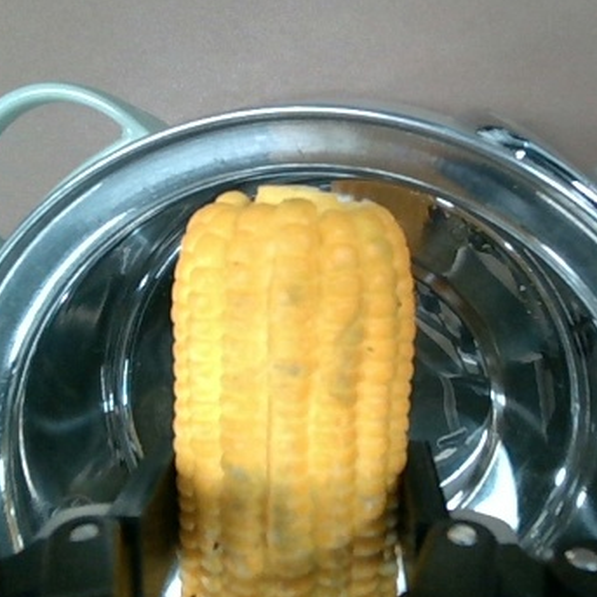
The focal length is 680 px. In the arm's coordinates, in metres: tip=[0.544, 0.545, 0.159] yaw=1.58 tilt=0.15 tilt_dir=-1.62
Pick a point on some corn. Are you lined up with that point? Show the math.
Corn: pixel (295, 281)
Where the gripper would land: (296, 477)
Gap right in the image ≈ 0.006 m
Gap up in the image ≈ 0.053 m
Image right, in the arm's axes = (cos(yaw), sin(yaw)) = (cos(1.58), sin(1.58)) = (-0.009, 1.000)
Image up, in the arm's axes = (-sin(yaw), cos(yaw)) = (-1.000, -0.009)
Move = gap right × image right + gap up × image up = 0.006 × (-0.009, 1.000) + 0.053 × (-1.000, -0.009) = (-0.053, 0.006) m
New position = tip + move = (0.544, 0.545) + (-0.053, 0.006) = (0.491, 0.551) m
Length of the move = √((-0.053)² + 0.006²) = 0.053 m
Lined up (within 0.02 m)? 0.053 ≥ 0.02, so no
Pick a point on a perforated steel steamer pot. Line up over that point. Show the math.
Perforated steel steamer pot: pixel (570, 411)
Where the gripper would land: (296, 477)
Gap right in the image ≈ 0.079 m
Gap up in the image ≈ -0.009 m (as if seen from straight overhead; perspective puts the point's pixel above the landing spot)
Image right, in the arm's axes = (cos(yaw), sin(yaw)) = (cos(1.58), sin(1.58)) = (-0.009, 1.000)
Image up, in the arm's axes = (-sin(yaw), cos(yaw)) = (-1.000, -0.009)
Move = gap right × image right + gap up × image up = 0.079 × (-0.009, 1.000) + (-0.009) × (-1.000, -0.009) = (0.008, 0.079) m
New position = tip + move = (0.544, 0.545) + (0.008, 0.079) = (0.552, 0.624) m
Length of the move = √(0.008² + 0.079²) = 0.079 m
Already lined up (within 0.02 m)? 0.079 ≥ 0.02, so no
